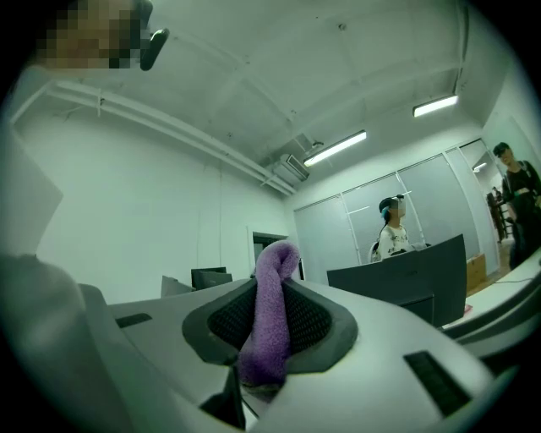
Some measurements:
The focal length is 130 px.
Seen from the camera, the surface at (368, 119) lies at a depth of 6.5 ft.
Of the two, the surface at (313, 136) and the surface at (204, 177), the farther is the surface at (313, 136).
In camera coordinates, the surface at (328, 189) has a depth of 8.8 ft.
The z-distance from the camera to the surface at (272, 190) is 10.7 ft.
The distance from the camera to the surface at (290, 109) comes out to 6.2 ft.
